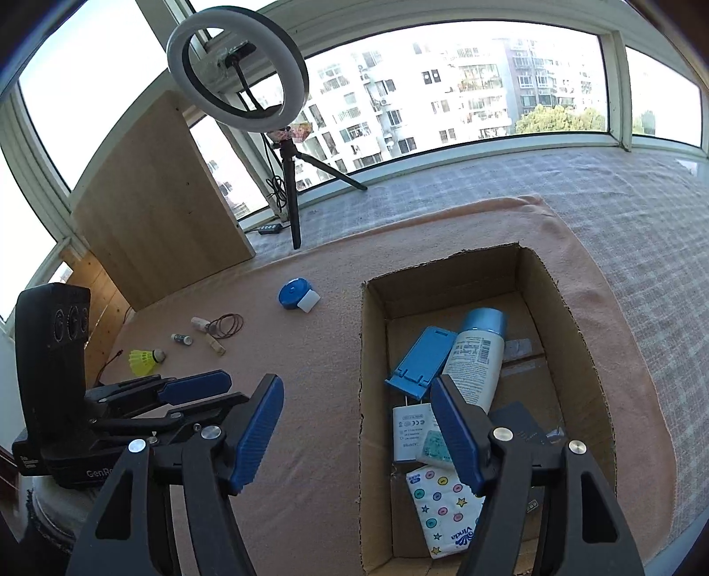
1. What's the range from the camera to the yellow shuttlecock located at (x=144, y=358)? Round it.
42 centimetres
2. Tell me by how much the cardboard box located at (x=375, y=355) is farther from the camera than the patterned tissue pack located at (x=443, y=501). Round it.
9 centimetres
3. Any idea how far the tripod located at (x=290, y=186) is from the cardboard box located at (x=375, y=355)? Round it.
35 centimetres
